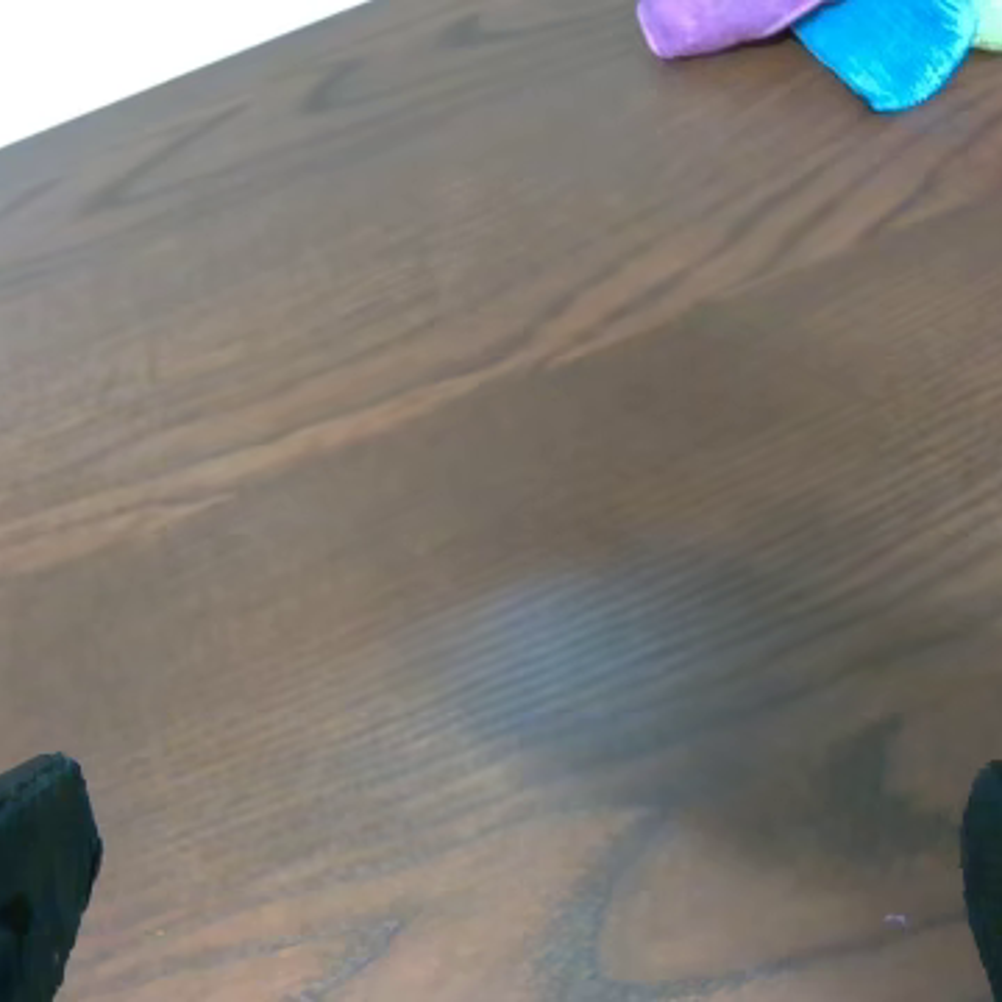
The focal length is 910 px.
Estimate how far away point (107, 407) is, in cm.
41.9
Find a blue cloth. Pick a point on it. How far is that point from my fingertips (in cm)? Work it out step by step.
Where the fingertips would meet: at (513, 828), depth ≈ 9.5 cm
Blue cloth: at (892, 43), depth ≈ 42.4 cm
Ahead = object depth - fingertip depth = 42.4 - 9.5 = 32.9 cm
Right of the fingertips ≈ 17.9 cm
Down from the fingertips ≈ -25.0 cm
Straight-line distance = √(ahead² + right² + down²) = √(32.9² + 17.9² + (-25.0)²) = 45.0 cm
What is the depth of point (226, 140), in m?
0.524
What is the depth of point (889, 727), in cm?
27.2
